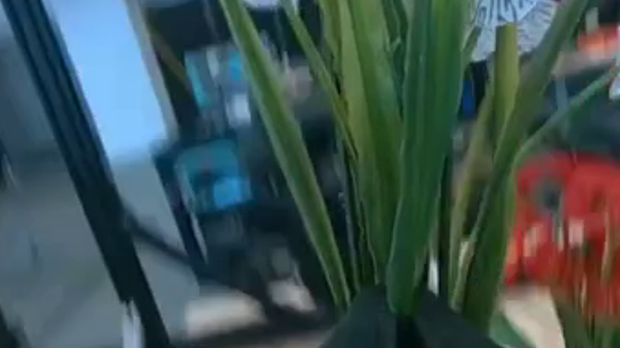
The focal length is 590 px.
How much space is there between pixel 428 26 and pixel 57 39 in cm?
73.7

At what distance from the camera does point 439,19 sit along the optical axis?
99 millimetres

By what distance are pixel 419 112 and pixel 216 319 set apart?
0.905 metres

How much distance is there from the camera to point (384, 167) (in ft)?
0.340

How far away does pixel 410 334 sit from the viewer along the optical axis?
0.087 meters

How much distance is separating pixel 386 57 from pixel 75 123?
2.406ft

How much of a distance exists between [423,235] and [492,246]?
0.055 feet

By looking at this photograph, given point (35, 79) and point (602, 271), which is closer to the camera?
point (602, 271)

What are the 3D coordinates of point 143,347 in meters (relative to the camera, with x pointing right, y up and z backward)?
(-0.230, -0.241, -0.829)

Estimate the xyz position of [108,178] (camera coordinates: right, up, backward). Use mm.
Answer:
(-260, -7, -793)

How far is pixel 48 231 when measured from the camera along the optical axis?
5108 millimetres

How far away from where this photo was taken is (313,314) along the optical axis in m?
0.835

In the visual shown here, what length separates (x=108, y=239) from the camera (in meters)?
0.804

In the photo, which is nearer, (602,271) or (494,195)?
(494,195)

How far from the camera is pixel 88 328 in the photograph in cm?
326.7

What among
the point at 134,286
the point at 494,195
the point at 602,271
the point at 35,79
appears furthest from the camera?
the point at 134,286

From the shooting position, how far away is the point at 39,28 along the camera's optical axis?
72.7cm

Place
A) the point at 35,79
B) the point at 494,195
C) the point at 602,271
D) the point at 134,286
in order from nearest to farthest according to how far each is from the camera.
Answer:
the point at 494,195
the point at 602,271
the point at 35,79
the point at 134,286

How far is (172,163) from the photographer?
2.909 meters

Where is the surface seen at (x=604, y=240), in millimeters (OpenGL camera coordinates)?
(154, -35, -299)

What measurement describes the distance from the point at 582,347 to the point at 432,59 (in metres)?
0.307

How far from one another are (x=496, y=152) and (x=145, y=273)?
0.777 meters
